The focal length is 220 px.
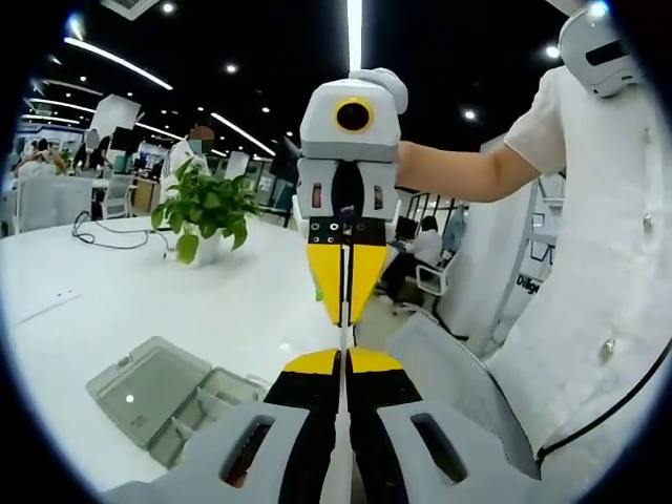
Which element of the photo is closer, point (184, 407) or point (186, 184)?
point (184, 407)

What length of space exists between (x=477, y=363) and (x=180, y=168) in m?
0.828

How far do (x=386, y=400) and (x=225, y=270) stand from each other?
67.0cm

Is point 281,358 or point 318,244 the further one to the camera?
point 281,358

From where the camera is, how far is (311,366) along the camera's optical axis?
8.7 cm

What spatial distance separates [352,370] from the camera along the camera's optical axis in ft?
0.288

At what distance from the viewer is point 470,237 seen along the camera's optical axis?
2381mm

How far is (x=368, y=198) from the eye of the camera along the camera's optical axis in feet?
0.499

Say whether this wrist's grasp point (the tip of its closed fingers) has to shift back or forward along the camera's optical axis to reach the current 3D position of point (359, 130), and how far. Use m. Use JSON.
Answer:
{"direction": "forward", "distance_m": 0.027}

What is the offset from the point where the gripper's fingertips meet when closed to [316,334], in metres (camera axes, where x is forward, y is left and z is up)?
(0.333, 0.056, -0.122)

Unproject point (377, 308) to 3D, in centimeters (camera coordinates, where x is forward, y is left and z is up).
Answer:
(252.7, -43.2, -68.6)

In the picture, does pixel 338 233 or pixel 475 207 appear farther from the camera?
pixel 475 207

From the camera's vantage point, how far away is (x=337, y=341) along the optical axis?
0.442 meters

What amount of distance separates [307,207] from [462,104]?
321.3 cm

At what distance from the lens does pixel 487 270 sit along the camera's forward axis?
1952 mm

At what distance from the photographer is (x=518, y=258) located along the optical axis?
1096 millimetres

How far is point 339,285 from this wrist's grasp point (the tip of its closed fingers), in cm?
4.0

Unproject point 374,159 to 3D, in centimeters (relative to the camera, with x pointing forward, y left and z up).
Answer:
(16.6, -2.7, 7.3)

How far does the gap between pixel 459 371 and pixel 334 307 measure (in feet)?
0.685

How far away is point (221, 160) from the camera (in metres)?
4.717

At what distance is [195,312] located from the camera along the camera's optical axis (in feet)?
1.193

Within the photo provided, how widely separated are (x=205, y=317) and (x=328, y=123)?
409 mm

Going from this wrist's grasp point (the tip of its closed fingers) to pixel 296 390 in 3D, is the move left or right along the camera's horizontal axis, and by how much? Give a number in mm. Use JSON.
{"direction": "left", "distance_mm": 20}

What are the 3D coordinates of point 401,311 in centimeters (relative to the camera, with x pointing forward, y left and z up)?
(259.4, -75.1, -75.8)

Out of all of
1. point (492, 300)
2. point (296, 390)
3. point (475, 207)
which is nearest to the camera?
point (296, 390)

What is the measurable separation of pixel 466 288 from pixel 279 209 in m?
2.187

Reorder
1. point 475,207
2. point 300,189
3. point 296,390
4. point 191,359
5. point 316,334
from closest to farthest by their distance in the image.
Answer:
1. point 296,390
2. point 300,189
3. point 191,359
4. point 316,334
5. point 475,207
